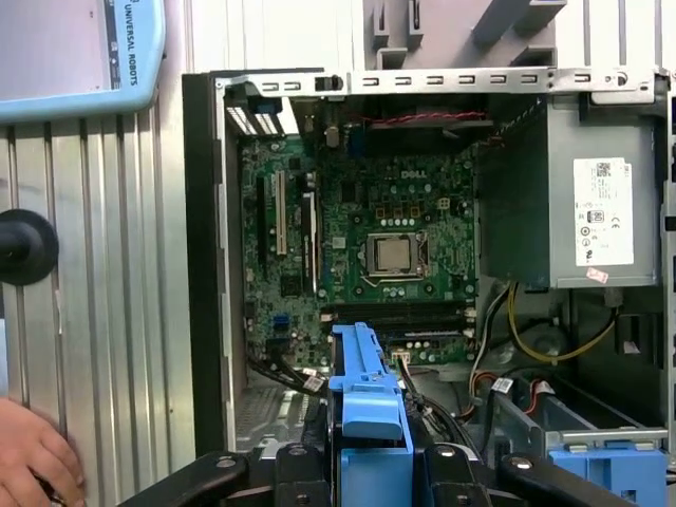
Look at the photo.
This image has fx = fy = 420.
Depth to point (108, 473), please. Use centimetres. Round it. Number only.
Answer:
46
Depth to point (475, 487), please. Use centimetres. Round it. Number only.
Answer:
9
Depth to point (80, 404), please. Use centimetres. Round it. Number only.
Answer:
46
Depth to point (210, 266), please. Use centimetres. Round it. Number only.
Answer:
29
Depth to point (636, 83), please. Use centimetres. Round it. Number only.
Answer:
29
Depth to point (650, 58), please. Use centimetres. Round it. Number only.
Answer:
45
